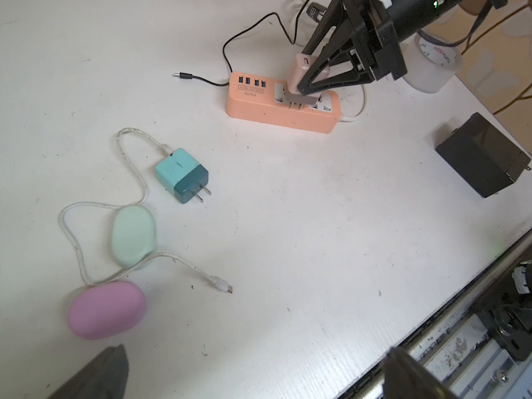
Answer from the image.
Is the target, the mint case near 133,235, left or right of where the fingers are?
It's left for the mint case near 133,235.
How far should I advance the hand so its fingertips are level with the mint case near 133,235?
6.2 inches.
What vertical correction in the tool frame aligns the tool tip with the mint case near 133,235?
Shift 1.9 inches down.
